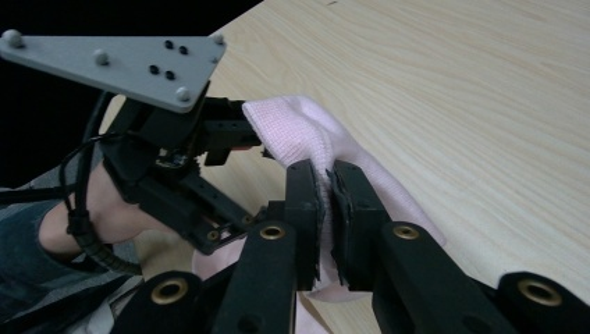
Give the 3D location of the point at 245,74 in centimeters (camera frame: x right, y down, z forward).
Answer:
(-6.5, -12.3, 40.2)

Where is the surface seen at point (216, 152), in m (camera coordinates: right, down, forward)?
(-0.056, -0.010, 0.216)

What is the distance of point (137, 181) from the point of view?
0.531 feet

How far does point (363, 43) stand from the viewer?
369 mm

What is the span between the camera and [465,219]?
0.23 metres

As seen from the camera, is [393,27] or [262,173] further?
[393,27]

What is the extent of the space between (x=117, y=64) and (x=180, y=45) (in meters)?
0.03

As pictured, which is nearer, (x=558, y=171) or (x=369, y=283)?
(x=369, y=283)

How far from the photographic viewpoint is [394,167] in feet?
0.90

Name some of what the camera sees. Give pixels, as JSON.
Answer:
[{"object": "lifted sock", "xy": [306, 137]}]

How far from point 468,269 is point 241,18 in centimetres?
45.5

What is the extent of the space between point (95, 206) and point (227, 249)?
11.2 cm

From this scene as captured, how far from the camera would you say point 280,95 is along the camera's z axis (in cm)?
36.2

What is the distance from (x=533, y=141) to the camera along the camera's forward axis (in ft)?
0.83

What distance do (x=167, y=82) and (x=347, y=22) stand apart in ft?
1.08

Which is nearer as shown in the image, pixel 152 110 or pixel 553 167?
pixel 152 110

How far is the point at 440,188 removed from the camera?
0.827 feet

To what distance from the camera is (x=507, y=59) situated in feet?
0.99
